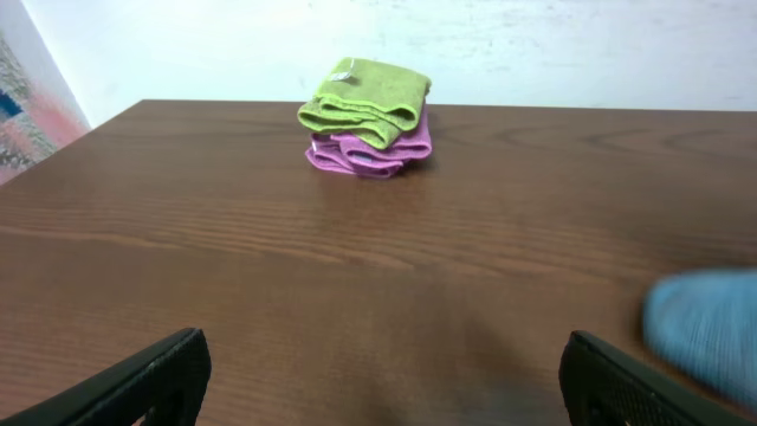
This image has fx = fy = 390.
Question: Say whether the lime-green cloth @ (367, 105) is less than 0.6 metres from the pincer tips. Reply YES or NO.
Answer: YES

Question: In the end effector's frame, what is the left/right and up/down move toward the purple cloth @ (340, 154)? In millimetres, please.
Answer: left by 47 millimetres, then down by 57 millimetres

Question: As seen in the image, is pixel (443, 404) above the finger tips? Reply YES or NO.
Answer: NO

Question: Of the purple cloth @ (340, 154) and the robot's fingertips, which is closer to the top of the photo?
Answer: the purple cloth @ (340, 154)

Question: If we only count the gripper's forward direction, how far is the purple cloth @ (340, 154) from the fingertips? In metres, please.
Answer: 0.344 metres

